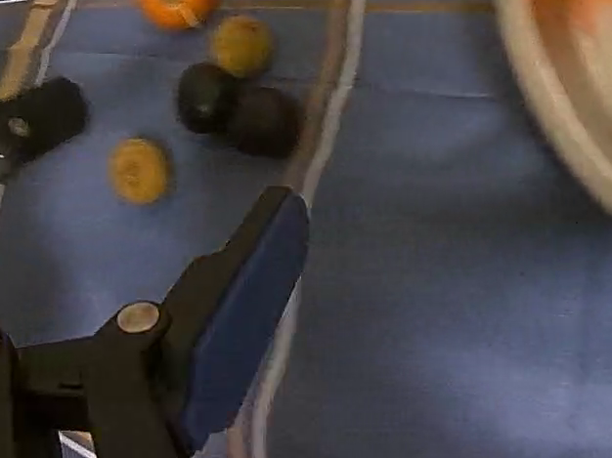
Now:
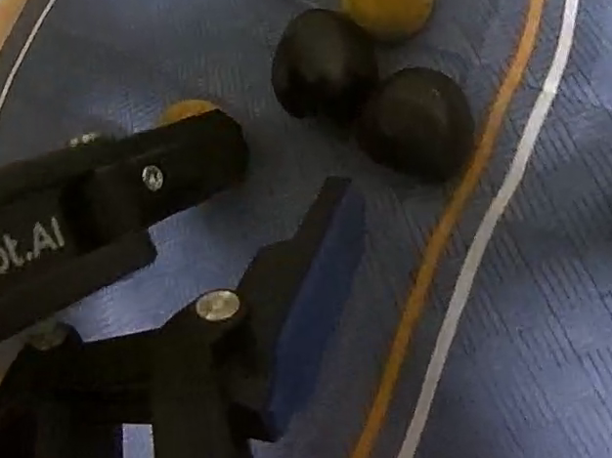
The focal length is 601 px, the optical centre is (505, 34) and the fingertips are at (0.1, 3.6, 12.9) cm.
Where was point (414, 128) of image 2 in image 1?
[259, 125]
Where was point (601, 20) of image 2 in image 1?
[380, 37]
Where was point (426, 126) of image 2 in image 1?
[267, 122]
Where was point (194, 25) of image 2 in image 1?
[128, 96]
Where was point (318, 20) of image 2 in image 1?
[196, 71]
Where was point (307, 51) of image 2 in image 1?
[192, 90]
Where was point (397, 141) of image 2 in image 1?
[250, 135]
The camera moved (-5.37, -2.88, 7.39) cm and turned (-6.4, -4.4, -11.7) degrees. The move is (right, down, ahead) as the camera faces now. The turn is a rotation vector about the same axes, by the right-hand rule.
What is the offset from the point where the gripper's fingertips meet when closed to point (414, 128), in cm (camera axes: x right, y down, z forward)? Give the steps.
Same point in image 1: (259, 125)
Lens distortion: large, but it has little effect on this depth
With the camera's turn undone = (259, 125) rotated by (6.4, 4.4, 11.7) degrees = (306, 11)
Shift in y = 11 − 128 = -117 px
Pixels from centre = 11 − 34 = -23 px
Depth = (focal length × move down − pixels from centre × move ahead) / shift = (601 × (-2.88) − (-23) × 7.39) / (-117) = (-1730.88 − (-169.97)) / (-117) = -1560.91 / (-117) = 13.3 cm
Right of the camera = (x − centre x) × depth / focal length = (414 − 505) × 13.3 / 601 = -2.0 cm
Down from the camera = (y − centre y) × depth / focal length = (128 − 34) × 13.3 / 601 = 2.1 cm
Offset = (right, down, depth) − fingertips = (-2.0, 2.1, 13.3) − (0.1, 3.6, 12.9) = (-2.1, -1.5, 0.4) cm
Between the fingers? maybe
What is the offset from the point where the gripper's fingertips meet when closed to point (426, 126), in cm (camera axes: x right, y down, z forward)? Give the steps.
Same point in image 1: (267, 122)
Lens distortion: large, but it has little effect on this depth
With the camera's turn undone = (267, 122) rotated by (6.4, 4.4, 11.7) degrees = (314, 10)
Shift in y = 10 − 126 = -116 px
Pixels from centre = 10 − 34 = -24 px
Depth = (focal length × move down − pixels from centre × move ahead) / shift = (601 × (-2.88) − (-24) × 7.39) / (-116) = (-1730.88 − (-177.36)) / (-116) = -1553.52 / (-116) = 13.4 cm
Right of the camera = (x − centre x) × depth / focal length = (426 − 505) × 13.4 / 601 = -1.8 cm
Down from the camera = (y − centre y) × depth / focal length = (126 − 34) × 13.4 / 601 = 2.1 cm
Offset = (right, down, depth) − fingertips = (-1.8, 2.1, 13.4) − (0.1, 3.6, 12.9) = (-1.9, -1.5, 0.5) cm
Between the fingers? maybe
